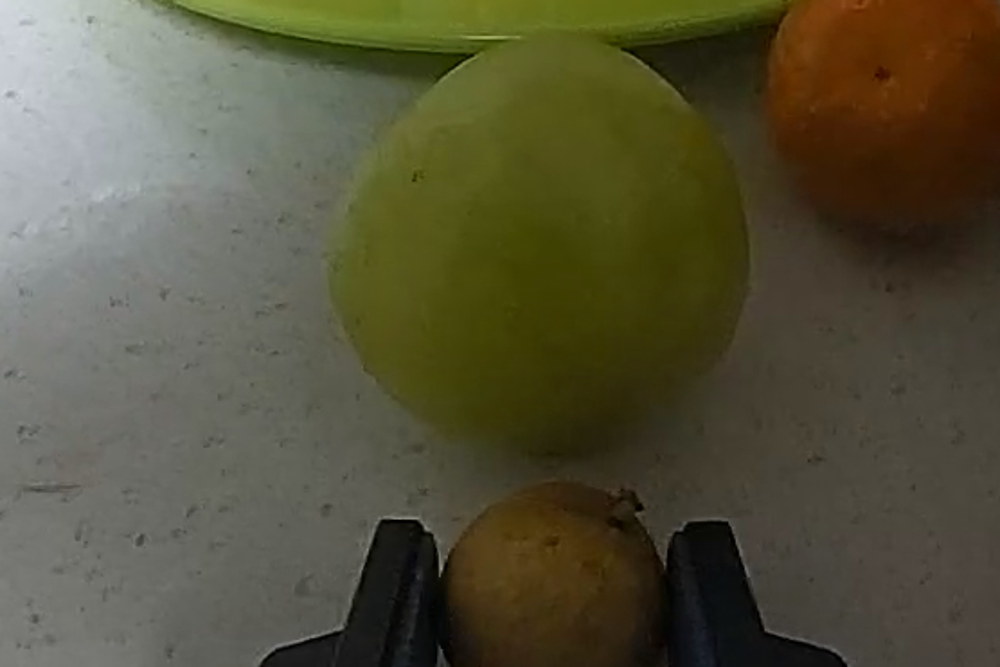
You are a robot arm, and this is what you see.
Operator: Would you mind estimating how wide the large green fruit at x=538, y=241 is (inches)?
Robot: 1.8in
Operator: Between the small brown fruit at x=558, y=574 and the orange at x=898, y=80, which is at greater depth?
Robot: the orange
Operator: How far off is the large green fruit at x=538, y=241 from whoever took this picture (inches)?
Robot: 4.5in
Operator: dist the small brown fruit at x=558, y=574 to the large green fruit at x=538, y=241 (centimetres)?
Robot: 3.4cm
